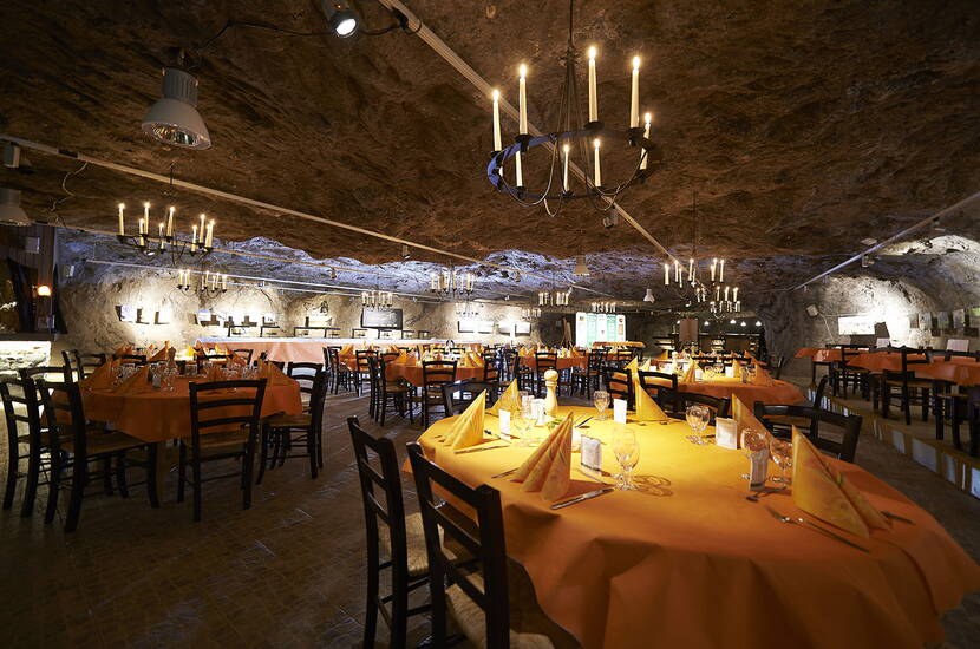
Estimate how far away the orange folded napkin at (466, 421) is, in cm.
212.3
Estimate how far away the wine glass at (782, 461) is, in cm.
163.2
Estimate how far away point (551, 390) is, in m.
2.775
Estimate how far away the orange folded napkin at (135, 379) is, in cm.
347.5
